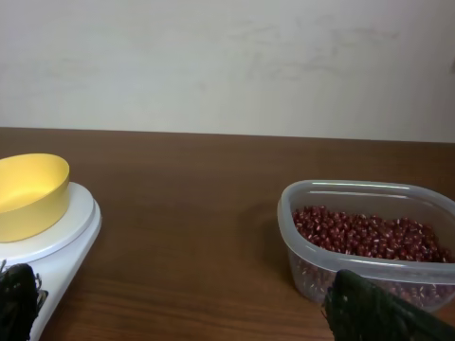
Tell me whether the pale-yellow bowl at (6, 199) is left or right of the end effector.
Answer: Left, judging by the image.
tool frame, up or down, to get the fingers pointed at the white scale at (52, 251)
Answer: In the gripper frame, the vertical direction toward the white scale at (52, 251) is down.
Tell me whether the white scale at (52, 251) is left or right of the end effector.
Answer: Left, judging by the image.
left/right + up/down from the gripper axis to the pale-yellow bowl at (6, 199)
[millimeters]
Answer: It's 214 millimeters to the left and 111 millimeters down.
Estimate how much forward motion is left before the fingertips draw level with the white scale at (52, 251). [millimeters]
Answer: Looks like 171 millimeters.
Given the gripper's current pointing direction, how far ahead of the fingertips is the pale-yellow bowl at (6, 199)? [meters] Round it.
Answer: Around 0.24 meters to go.
